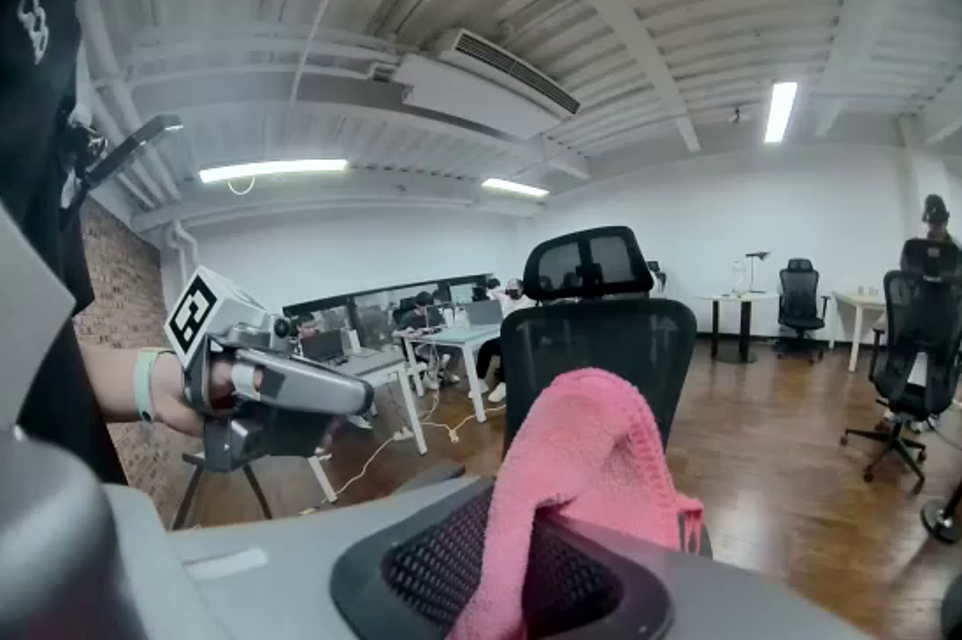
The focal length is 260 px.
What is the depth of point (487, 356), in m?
2.747
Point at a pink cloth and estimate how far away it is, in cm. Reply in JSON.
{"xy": [583, 458], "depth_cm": 9.6}
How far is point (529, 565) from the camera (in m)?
0.091
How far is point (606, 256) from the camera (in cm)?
58.6
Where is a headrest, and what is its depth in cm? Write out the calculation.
Pixel: (595, 262)
Edges: (583, 232), (590, 297)
Apparent size = √((590 − 583)² + (297 − 232)²) = 65 px
Real size ≈ 16.3 cm
Depth = focal length × real size ÷ apparent size = 260 × 16.3 ÷ 65 = 65.2 cm
